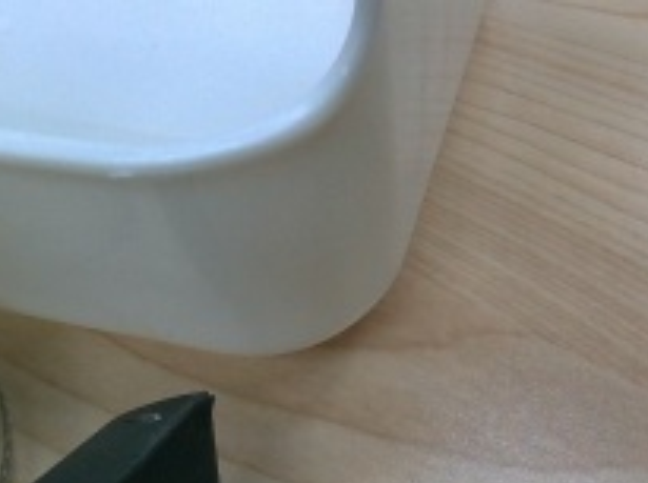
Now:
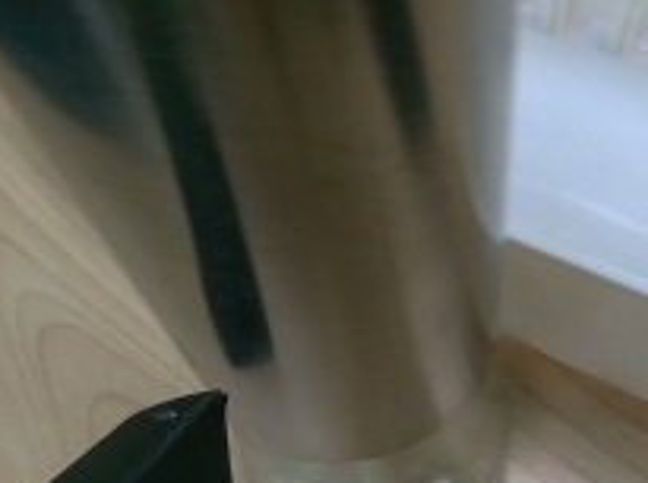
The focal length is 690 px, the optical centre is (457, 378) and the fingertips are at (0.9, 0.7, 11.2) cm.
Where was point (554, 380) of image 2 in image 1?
[96, 356]
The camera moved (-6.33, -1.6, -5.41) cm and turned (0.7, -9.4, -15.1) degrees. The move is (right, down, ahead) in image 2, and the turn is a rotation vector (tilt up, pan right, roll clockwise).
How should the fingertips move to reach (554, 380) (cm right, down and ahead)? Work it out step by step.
Same point in image 1: (96, 356)
Lens distortion: small
With the camera's turn undone = (96, 356) rotated by (-0.7, 9.4, 15.1) degrees = (244, 293)
Disparity in x = 244 - 554 = -310 px
Pixels from centre = 244 - 457 = -213 px
Depth = (focal length × move right - pixels from centre × move ahead) / disparity = (690 × (-6.33) - (-213) × (-5.41)) / (-310) = (-4367.7 - 1152.33) / (-310) = -5520.03 / (-310) = 17.8 cm
Right of the camera = (x - centre x) × depth / focal length = (554 - 457) × 17.8 / 690 = 2.5 cm
Down from the camera = (y - centre y) × depth / focal length = (380 - 378) × 17.8 / 690 = 0.1 cm
Offset = (right, down, depth) - fingertips = (2.5, 0.1, 17.8) - (0.9, 0.7, 11.2) = (1.6, -0.6, 6.6) cm
Between the fingers? no
